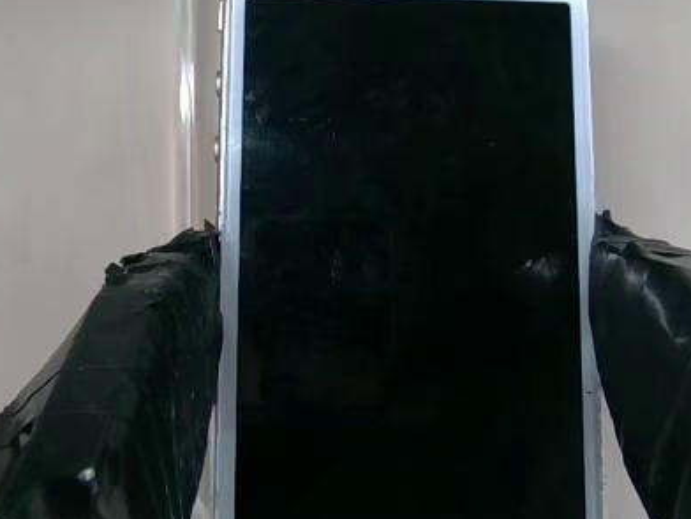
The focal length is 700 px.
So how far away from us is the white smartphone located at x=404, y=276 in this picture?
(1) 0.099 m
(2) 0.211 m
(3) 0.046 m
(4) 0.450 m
1
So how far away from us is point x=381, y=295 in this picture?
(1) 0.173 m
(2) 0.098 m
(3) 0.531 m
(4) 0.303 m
2
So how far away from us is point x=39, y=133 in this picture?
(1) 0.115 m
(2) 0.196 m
1
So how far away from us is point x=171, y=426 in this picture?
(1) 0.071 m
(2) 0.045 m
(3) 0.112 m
1
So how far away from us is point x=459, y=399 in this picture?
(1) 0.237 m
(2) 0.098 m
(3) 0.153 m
2
